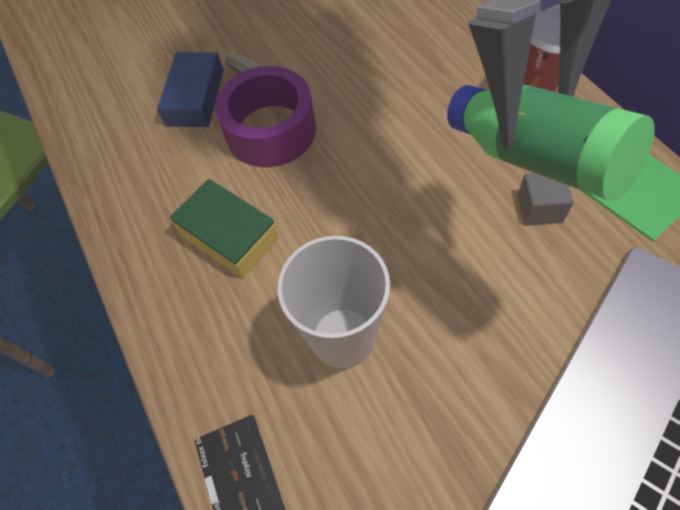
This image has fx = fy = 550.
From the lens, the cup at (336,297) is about 493 mm away.
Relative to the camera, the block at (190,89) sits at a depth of 626 mm.
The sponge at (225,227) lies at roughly 525 mm from the camera.
